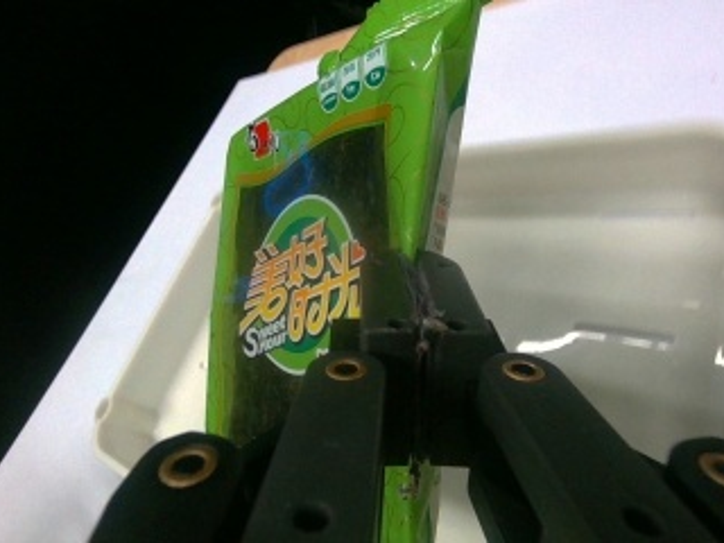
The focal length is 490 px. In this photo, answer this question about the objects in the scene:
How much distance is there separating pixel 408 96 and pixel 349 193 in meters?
0.033

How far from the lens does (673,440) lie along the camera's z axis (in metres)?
0.164

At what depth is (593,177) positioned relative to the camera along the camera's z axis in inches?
8.51

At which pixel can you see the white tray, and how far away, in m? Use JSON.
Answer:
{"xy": [602, 272], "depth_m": 0.208}

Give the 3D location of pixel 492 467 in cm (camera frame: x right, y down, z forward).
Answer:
(2.0, 2.9, 7.4)

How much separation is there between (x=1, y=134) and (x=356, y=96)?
0.784 meters

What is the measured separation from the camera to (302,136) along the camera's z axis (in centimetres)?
16.5

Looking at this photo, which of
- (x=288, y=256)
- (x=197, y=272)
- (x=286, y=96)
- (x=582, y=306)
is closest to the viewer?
(x=288, y=256)

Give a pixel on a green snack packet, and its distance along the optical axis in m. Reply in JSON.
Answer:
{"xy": [331, 238], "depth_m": 0.145}

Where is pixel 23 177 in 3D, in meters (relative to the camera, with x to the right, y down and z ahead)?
(-0.507, -0.141, 0.724)

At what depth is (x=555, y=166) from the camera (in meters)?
0.221

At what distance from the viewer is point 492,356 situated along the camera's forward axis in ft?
0.254

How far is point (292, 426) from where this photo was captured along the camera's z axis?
0.062 meters

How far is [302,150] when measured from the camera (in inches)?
6.48

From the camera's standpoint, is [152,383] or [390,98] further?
[152,383]

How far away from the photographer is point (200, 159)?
0.509 meters

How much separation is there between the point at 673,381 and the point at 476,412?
0.135m

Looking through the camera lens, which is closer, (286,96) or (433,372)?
(433,372)

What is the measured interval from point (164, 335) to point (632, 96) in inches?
12.28
